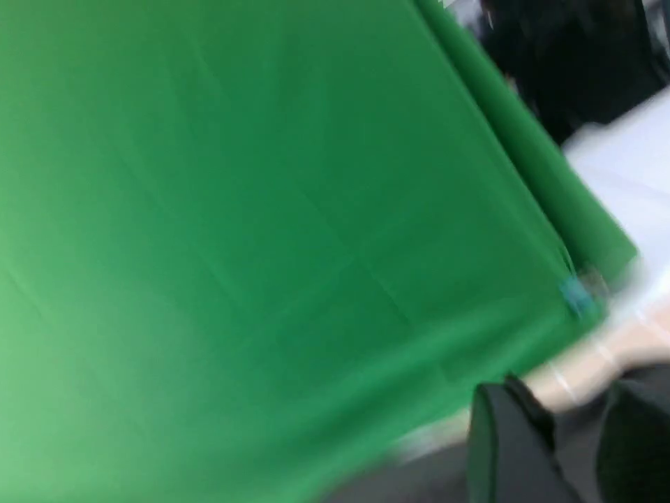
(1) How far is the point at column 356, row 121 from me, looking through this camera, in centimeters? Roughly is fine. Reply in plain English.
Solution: That's 65 centimetres.
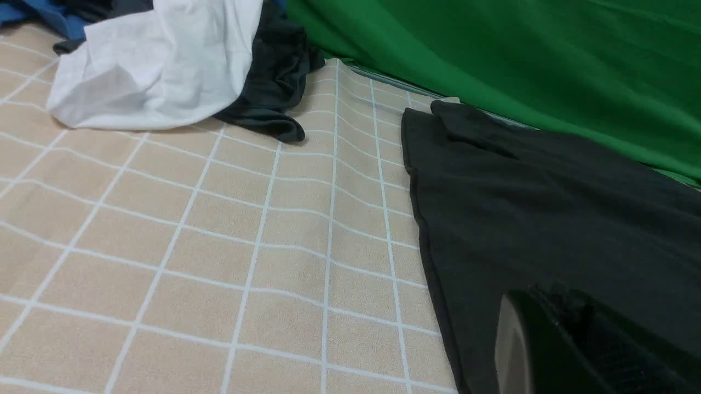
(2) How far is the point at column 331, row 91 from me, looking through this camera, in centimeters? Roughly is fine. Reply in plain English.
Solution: That's 54 centimetres.
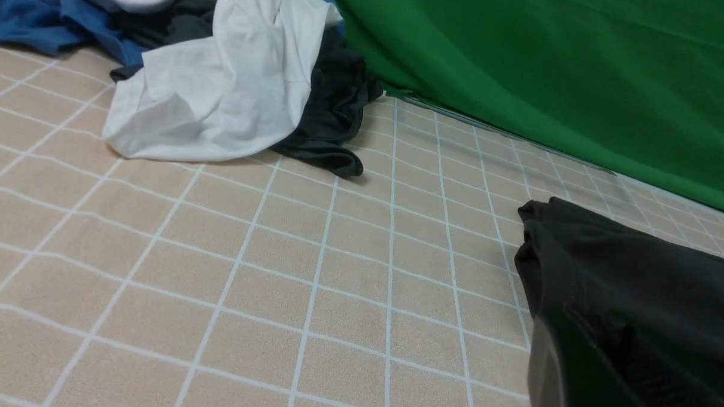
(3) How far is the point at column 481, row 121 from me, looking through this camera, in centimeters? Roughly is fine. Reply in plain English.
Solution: That's 66 centimetres.
